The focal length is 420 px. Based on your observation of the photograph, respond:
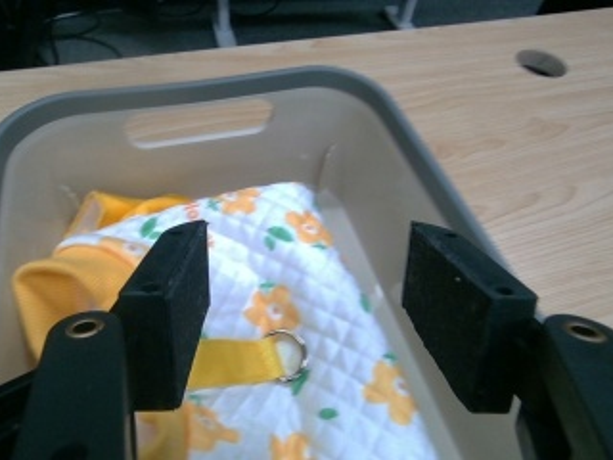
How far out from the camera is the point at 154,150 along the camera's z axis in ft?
0.749

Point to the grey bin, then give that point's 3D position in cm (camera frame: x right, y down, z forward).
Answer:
(150, 91), at (-7.9, -7.0, 20.3)

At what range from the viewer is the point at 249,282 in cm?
21.5

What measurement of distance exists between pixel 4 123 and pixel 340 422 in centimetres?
20.1

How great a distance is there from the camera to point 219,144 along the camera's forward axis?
24.2 cm

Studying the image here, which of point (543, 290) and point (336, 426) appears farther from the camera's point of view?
point (543, 290)

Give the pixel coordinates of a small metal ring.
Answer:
(290, 351)

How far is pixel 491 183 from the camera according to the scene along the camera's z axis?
0.324 m

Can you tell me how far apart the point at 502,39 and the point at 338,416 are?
0.443 m

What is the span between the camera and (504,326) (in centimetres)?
7.5

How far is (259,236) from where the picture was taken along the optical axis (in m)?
0.217

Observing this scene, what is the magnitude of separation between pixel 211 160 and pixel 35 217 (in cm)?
10.0

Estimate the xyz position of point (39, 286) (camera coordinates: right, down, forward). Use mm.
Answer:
(-107, 23, 157)

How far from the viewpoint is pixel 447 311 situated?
87 millimetres

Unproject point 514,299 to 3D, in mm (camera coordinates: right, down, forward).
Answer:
(35, 12, 73)

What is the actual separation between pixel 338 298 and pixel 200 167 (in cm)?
11.5

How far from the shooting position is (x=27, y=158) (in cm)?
19.0

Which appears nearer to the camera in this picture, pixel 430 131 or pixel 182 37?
pixel 430 131

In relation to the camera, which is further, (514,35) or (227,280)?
(514,35)
